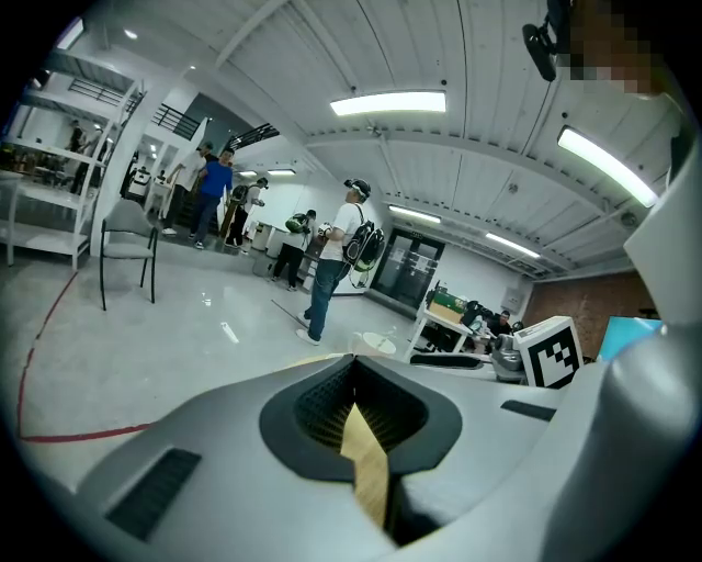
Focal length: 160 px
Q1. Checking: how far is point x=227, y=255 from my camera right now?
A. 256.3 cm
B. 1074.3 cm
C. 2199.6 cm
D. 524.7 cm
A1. A. 256.3 cm

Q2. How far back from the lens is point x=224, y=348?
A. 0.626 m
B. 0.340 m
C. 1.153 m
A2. C. 1.153 m

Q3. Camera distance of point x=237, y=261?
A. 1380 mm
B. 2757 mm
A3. B. 2757 mm

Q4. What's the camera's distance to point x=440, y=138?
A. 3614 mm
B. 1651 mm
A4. B. 1651 mm

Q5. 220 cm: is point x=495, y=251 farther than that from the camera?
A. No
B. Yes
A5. B. Yes

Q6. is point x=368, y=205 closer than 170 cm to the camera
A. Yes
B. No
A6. B. No

